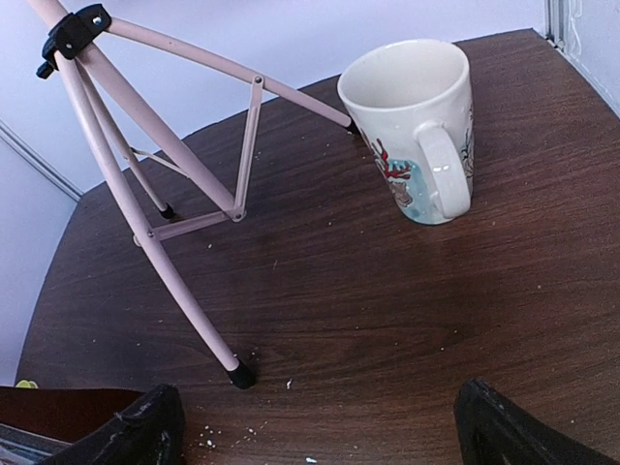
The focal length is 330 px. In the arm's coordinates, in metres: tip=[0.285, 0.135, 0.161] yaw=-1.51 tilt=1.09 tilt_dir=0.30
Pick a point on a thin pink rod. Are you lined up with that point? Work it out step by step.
Thin pink rod: pixel (121, 28)
Going straight down, the gripper lands at: (407, 419)
Gap right in the image ≈ -0.114 m
Gap up in the image ≈ 0.227 m
Image right, in the arm's axes = (cos(yaw), sin(yaw)) = (cos(-1.51), sin(-1.51)) = (0.061, -0.998)
Image up, in the arm's axes = (-sin(yaw), cos(yaw)) = (0.998, 0.061)
Move = gap right × image right + gap up × image up = -0.114 × (0.061, -0.998) + 0.227 × (0.998, 0.061) = (0.220, 0.128) m
Target = tip + move = (0.285, 0.135) + (0.220, 0.128) = (0.505, 0.263) m
Distance to move = √(0.220² + 0.128²) = 0.255 m
Lined up (within 0.02 m)? 0.255 ≥ 0.02, so no
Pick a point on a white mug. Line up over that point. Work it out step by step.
White mug: pixel (405, 92)
Going straight down, the gripper lands at: (407, 419)
Gap right in the image ≈ 0.057 m
Gap up in the image ≈ 0.221 m
Image right, in the arm's axes = (cos(yaw), sin(yaw)) = (cos(-1.51), sin(-1.51)) = (0.061, -0.998)
Image up, in the arm's axes = (-sin(yaw), cos(yaw)) = (0.998, 0.061)
Move = gap right × image right + gap up × image up = 0.057 × (0.061, -0.998) + 0.221 × (0.998, 0.061) = (0.224, -0.043) m
Target = tip + move = (0.285, 0.135) + (0.224, -0.043) = (0.509, 0.092) m
Distance to move = √(0.224² + (-0.043)²) = 0.228 m
Already lined up (within 0.02 m)? 0.228 ≥ 0.02, so no
